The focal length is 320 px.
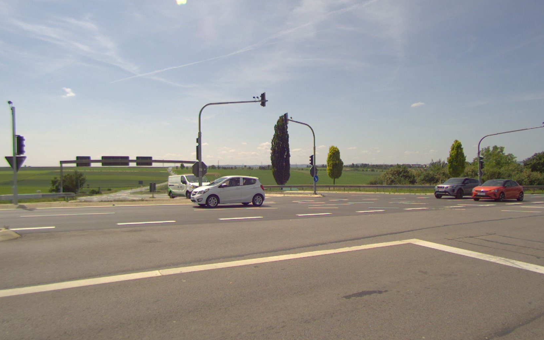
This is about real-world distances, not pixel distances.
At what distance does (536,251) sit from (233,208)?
32.9 ft

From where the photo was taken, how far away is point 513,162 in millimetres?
50954

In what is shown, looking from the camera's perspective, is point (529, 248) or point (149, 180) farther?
point (149, 180)

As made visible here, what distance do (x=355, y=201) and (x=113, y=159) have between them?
5399cm

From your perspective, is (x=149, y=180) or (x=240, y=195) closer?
(x=240, y=195)

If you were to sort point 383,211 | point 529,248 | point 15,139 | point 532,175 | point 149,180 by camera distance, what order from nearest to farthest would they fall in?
1. point 529,248
2. point 383,211
3. point 15,139
4. point 149,180
5. point 532,175

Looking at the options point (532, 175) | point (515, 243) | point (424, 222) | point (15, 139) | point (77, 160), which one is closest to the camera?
point (515, 243)

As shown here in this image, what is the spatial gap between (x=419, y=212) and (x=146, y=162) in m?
60.3

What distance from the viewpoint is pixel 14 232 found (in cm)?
676

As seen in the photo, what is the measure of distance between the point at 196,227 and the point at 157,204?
24.5 feet

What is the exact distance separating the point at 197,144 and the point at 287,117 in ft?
32.3

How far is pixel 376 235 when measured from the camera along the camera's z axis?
7681 mm

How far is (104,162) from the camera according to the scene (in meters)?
60.3

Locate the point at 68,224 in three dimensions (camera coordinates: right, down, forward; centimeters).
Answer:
(-531, 136, 842)

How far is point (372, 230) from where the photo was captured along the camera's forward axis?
8.28 meters

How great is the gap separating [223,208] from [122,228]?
603cm

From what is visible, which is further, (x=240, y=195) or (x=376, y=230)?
(x=240, y=195)

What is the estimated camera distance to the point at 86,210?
12.3 metres

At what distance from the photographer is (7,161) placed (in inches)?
571

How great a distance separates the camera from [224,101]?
788 inches

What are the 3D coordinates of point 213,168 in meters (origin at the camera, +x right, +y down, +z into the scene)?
(-10.60, -0.20, 58.81)

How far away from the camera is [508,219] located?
10.9m

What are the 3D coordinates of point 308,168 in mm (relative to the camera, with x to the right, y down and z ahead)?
(3152, -93, 28151)
